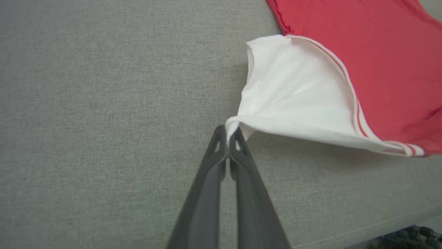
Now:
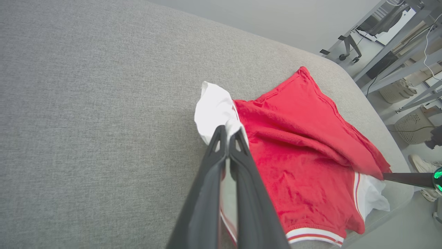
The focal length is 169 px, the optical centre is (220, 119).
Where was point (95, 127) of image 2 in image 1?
[210, 61]
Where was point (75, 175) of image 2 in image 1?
[205, 102]
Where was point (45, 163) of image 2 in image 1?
[179, 93]
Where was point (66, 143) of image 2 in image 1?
[191, 76]
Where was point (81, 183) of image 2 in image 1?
[212, 108]
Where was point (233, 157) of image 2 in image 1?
on the gripper
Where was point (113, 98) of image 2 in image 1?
[218, 35]
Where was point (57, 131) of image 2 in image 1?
[181, 66]
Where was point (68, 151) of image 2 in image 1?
[194, 82]
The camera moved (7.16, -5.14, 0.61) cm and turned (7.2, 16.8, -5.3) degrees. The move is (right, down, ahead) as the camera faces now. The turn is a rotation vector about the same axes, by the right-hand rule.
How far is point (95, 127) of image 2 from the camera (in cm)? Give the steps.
In image 1: (210, 61)
Lens distortion: small
Corrected for the turn = (210, 61) rotated by (-7.2, -16.8, 5.3) degrees = (164, 78)
Parallax in x = 164 - 95 = 69 px
Pixels from centre = 164 - 220 = -56 px
Depth = (focal length * move right - pixels from centre * move ahead) / parallax = (169 * 7.16 - (-56) * 0.61) / 69 = (1210.04 - (-34.16)) / 69 = 1244.2 / 69 = 18.0 cm
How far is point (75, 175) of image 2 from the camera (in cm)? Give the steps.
In image 1: (205, 102)
Lens distortion: too large to triangulate
Depth by eye ~ 14.9 cm
